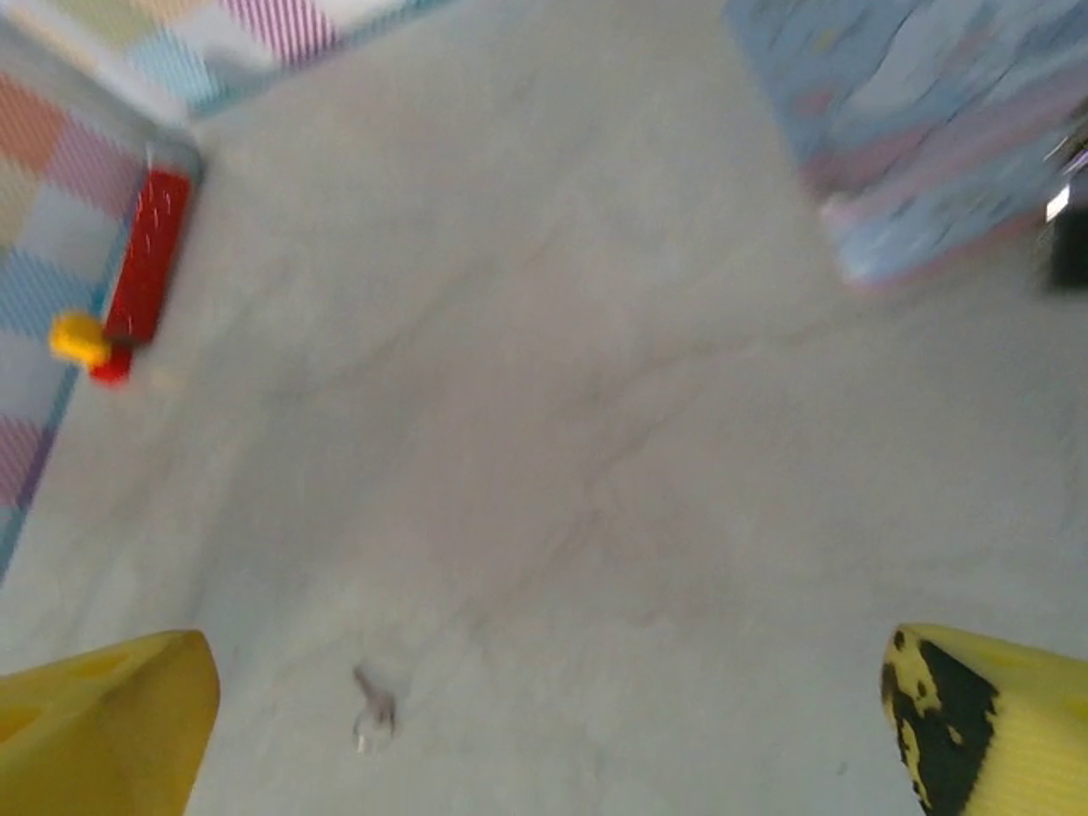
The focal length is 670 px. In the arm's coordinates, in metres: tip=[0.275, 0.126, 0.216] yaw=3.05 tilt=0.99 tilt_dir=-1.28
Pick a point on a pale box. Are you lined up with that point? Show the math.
Pale box: pixel (918, 118)
Spot straight below the gripper: (810, 695)
Gap right in the picture ≈ 0.080 m
Gap up in the picture ≈ 0.177 m
Picture right, in the arm's axes = (cos(yaw), sin(yaw)) = (cos(3.05), sin(3.05)) = (-0.996, 0.091)
Picture up, in the arm's axes = (-sin(yaw), cos(yaw)) = (-0.091, -0.996)
Move = gap right * picture right + gap up * picture up = 0.080 * (-0.996, 0.091) + 0.177 * (-0.091, -0.996) = (-0.096, -0.169) m
New position = tip + move = (0.275, 0.126) + (-0.096, -0.169) = (0.179, -0.043) m
Distance to move = sqrt((-0.096)^2 + (-0.169)^2) = 0.194 m
Lined up (within 0.02 m)? 0.194 >= 0.02, so no
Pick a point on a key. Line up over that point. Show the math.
Key: pixel (371, 713)
Spot straight below the gripper: (810, 695)
Gap right in the picture ≈ -0.227 m
Gap up in the picture ≈ -0.005 m
Picture right, in the arm's axes = (cos(yaw), sin(yaw)) = (cos(3.05), sin(3.05)) = (-0.996, 0.091)
Picture up, in the arm's axes = (-sin(yaw), cos(yaw)) = (-0.091, -0.996)
Move = gap right * picture right + gap up * picture up = -0.227 * (-0.996, 0.091) + (-0.005) * (-0.091, -0.996) = (0.227, -0.016) m
New position = tip + move = (0.275, 0.126) + (0.227, -0.016) = (0.502, 0.110) m
Distance to move = sqrt(0.227^2 + (-0.016)^2) = 0.228 m
Lined up before the move (within 0.02 m)? 0.228 >= 0.02, so no
